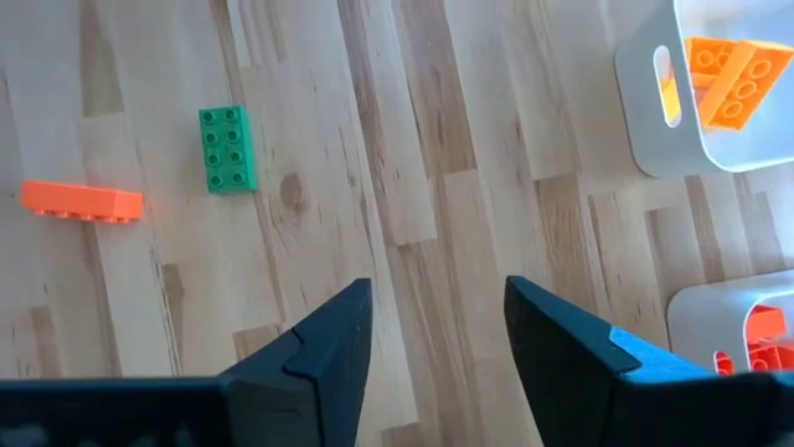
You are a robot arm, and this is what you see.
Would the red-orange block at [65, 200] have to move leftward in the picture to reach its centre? no
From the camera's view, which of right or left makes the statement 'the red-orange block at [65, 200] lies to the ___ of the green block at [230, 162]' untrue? right
